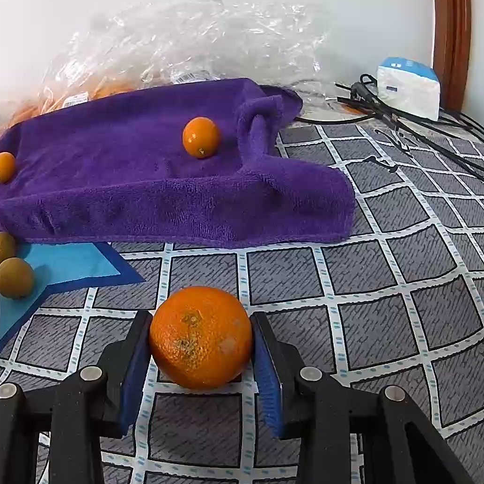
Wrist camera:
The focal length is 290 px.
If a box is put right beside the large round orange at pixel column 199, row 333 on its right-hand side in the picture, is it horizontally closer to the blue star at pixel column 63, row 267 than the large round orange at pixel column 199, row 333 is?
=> No.
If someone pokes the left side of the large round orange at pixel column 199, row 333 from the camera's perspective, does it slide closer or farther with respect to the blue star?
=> Farther.
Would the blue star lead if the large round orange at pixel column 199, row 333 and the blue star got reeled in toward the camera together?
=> No.
